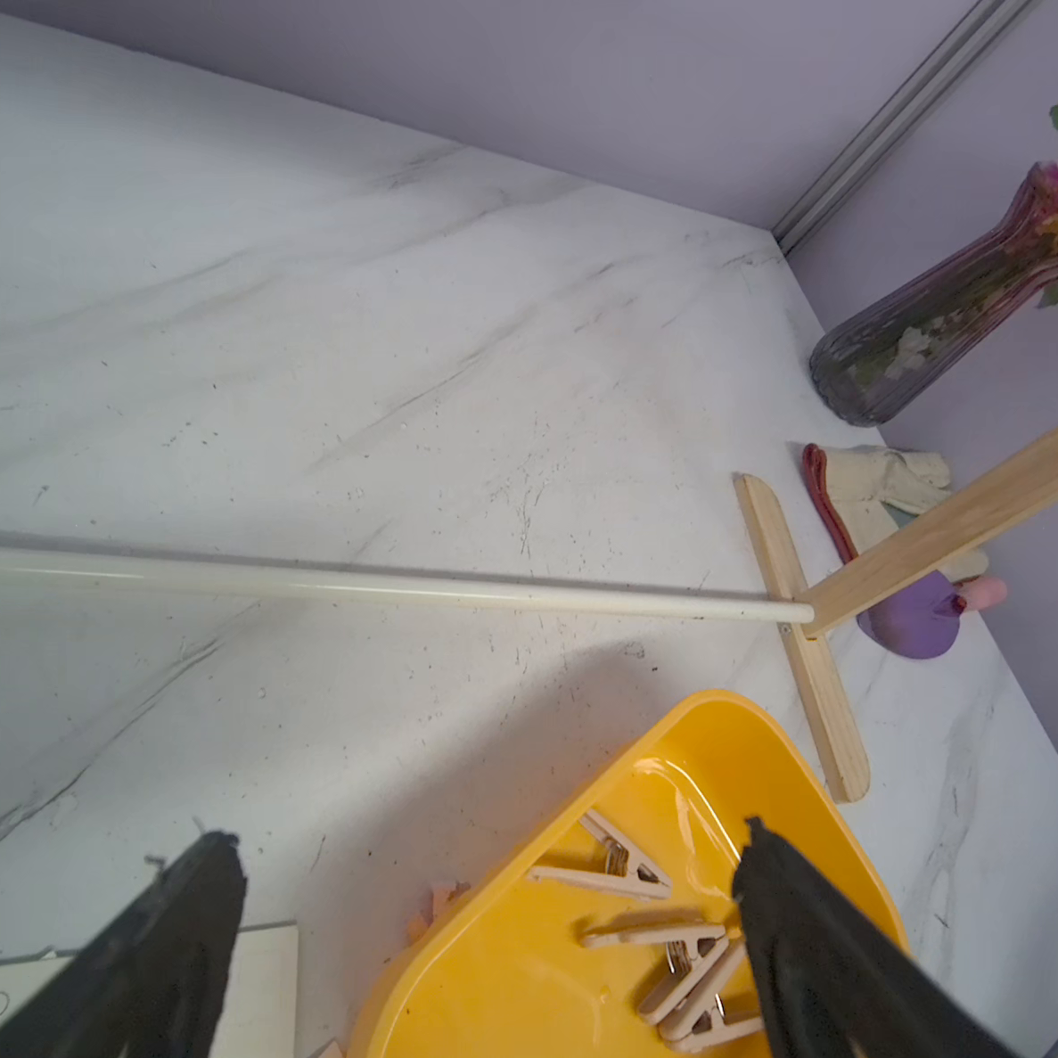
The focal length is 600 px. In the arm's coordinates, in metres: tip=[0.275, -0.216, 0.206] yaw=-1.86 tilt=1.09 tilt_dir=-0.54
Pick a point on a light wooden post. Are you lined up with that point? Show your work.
Light wooden post: at (1028, 484)
Spot straight below the gripper: (300, 908)
Error right in the image ≈ 0.305 m
Error up in the image ≈ 0.172 m
Image right, in the arm's axes = (cos(yaw), sin(yaw)) = (cos(-1.86), sin(-1.86)) = (-0.285, -0.958)
Image up, in the arm's axes = (-sin(yaw), cos(yaw)) = (0.958, -0.285)
Move = error right × image right + error up × image up = 0.305 × (-0.285, -0.958) + 0.172 × (0.958, -0.285) = (0.078, -0.341) m
Target = tip + move = (0.275, -0.216) + (0.078, -0.341) = (0.353, -0.557) m
Distance to move = √(0.078² + (-0.341)²) = 0.350 m
Lined up (within 0.02 m)? 0.350 ≥ 0.02, so no
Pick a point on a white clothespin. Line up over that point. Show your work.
White clothespin: at (635, 878)
Spot straight below the gripper: (300, 908)
Error right in the image ≈ 0.151 m
Error up in the image ≈ 0.012 m
Image right, in the arm's axes = (cos(yaw), sin(yaw)) = (cos(-1.86), sin(-1.86)) = (-0.285, -0.958)
Image up, in the arm's axes = (-sin(yaw), cos(yaw)) = (0.958, -0.285)
Move = error right × image right + error up × image up = 0.151 × (-0.285, -0.958) + 0.012 × (0.958, -0.285) = (-0.032, -0.148) m
Target = tip + move = (0.275, -0.216) + (-0.032, -0.148) = (0.243, -0.364) m
Distance to move = √((-0.032)² + (-0.148)²) = 0.151 m
Lined up before the move (within 0.02 m)? 0.151 ≥ 0.02, so no
